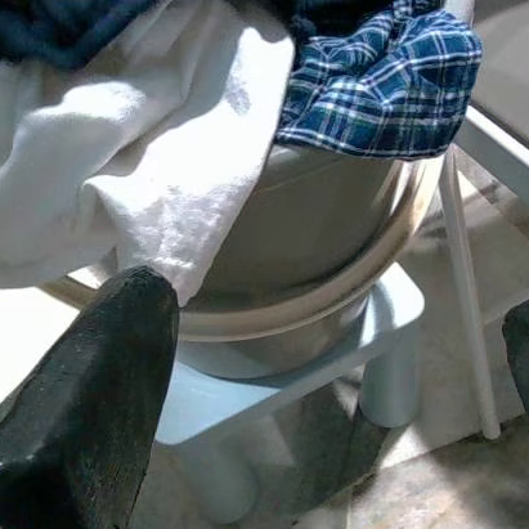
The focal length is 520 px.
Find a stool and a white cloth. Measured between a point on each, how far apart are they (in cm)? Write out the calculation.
Stool: pixel (207, 408), depth ≈ 48.3 cm
White cloth: pixel (31, 170), depth ≈ 18.2 cm
Offset across the image ≈ 14.4 cm
Depth offset = 48.3 − 18.2 = 30.1 cm
Distance = √(offset across the image² + depth offset²) = √(14.4² + 30.1²) = 33.4 cm
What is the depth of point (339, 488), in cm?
72.2
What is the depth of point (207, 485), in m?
0.61
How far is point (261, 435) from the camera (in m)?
0.77
